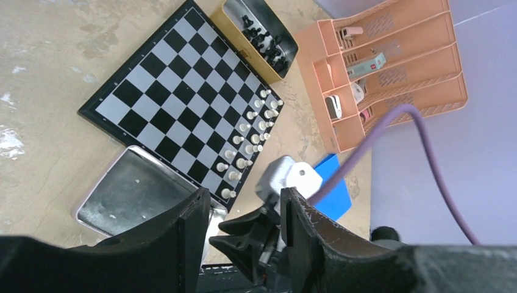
fingertips → the checkered black-and-white board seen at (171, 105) (millimeters) = 324
fingertips → the white pawn seen at (221, 166) (millimeters) = 327
